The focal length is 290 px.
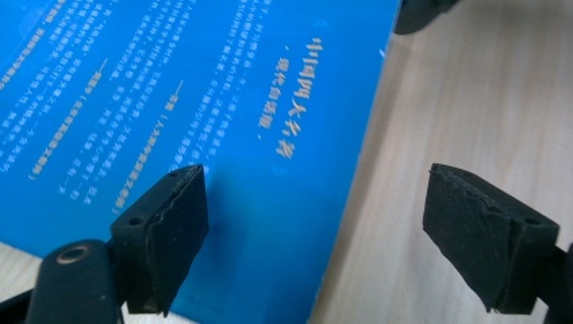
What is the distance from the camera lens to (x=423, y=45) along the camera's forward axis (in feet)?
0.566

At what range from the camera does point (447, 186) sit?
0.078 metres

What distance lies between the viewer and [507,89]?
16.3cm

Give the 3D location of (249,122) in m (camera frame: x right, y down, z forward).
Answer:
(-0.013, -0.014, 0.102)

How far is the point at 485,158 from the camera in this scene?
0.149 metres

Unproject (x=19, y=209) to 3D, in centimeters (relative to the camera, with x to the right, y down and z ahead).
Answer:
(-9.1, 1.6, 10.0)

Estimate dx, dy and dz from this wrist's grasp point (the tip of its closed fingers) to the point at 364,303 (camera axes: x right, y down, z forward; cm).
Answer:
(2.3, 5.3, 1.1)

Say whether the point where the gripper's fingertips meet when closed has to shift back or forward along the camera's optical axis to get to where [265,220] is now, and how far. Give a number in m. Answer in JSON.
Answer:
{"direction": "back", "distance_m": 0.020}

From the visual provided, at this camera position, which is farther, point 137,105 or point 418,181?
point 418,181

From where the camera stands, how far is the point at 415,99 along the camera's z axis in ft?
0.525

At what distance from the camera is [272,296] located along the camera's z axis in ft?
0.294

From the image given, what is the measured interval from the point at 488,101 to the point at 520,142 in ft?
0.088

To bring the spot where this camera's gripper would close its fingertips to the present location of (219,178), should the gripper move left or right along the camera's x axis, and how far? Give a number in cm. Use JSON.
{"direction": "left", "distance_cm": 3.2}

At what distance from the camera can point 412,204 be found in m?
0.140

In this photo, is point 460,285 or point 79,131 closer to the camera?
point 79,131

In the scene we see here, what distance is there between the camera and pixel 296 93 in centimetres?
10.1

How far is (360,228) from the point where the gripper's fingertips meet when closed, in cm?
4.0

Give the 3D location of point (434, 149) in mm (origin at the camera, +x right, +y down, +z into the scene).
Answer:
(76, -7, 150)

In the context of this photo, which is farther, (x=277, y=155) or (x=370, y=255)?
(x=370, y=255)

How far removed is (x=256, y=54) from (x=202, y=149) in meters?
0.040

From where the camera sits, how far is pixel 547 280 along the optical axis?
56 millimetres

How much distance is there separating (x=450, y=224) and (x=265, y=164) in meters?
0.057

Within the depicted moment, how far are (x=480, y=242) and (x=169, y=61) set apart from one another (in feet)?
0.382

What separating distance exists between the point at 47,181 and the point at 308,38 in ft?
0.343

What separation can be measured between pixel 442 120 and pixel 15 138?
189 millimetres
